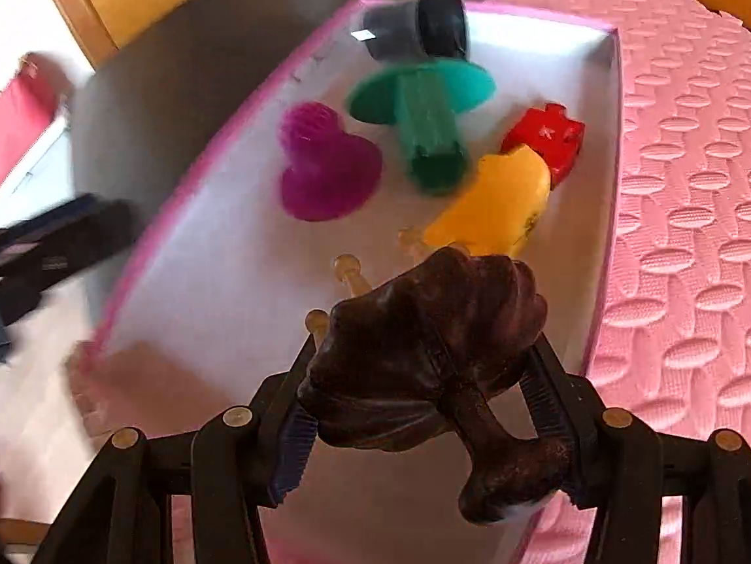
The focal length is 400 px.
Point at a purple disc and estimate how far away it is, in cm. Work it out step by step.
Location: (334, 168)
Opposite edges: (330, 107), (331, 218)
Apparent size = √((331 − 330)² + (218 − 107)²) = 111 px
Actual size ≈ 5.1 cm
Distance from the camera = focal length × actual size / apparent size = 400 × 5.1 / 111 = 18.4 cm
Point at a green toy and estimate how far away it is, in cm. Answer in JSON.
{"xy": [421, 100], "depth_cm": 17.4}
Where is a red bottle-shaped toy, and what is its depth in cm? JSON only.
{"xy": [545, 129], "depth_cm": 17.9}
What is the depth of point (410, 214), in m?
0.18
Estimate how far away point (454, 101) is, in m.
0.19
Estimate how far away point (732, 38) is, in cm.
24.7
